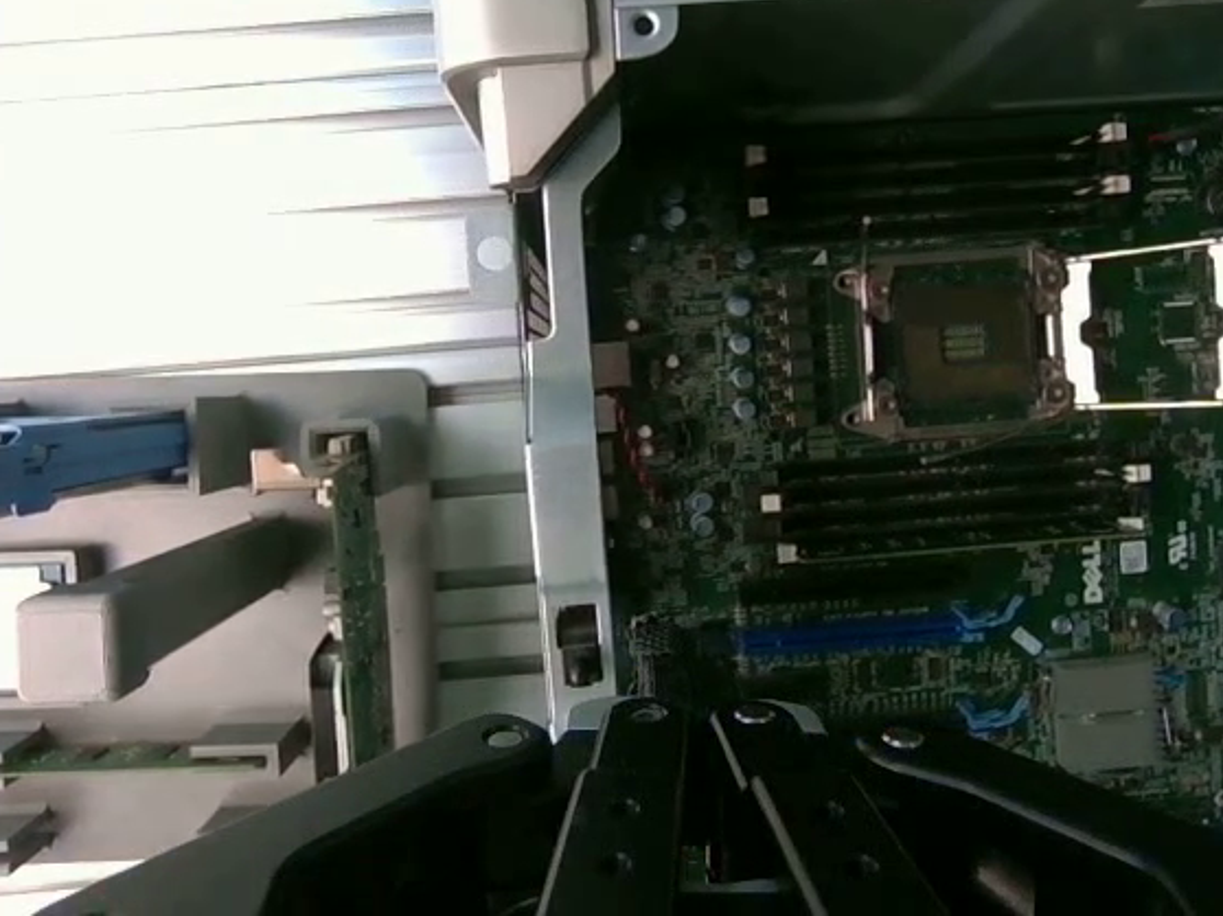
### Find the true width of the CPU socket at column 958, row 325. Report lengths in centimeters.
8.2 cm

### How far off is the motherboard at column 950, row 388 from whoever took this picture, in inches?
13.8 in

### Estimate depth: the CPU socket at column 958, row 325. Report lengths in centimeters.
35.0 cm

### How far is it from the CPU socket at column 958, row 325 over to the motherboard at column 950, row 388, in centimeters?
2.6 cm

